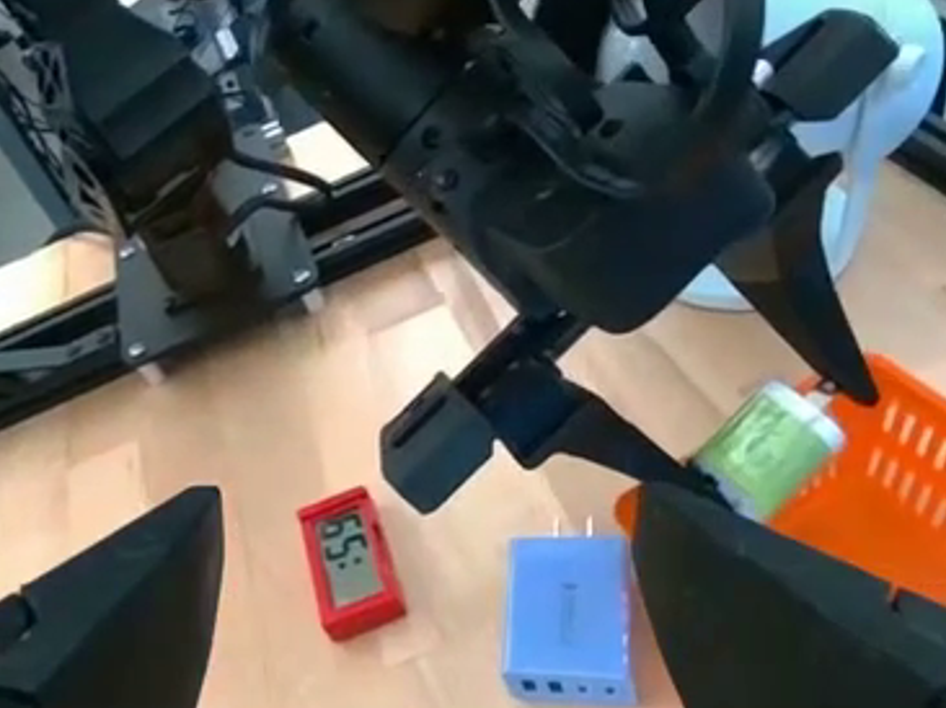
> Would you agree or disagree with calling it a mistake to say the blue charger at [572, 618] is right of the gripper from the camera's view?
disagree
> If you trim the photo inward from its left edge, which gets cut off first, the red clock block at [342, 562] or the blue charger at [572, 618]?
the red clock block
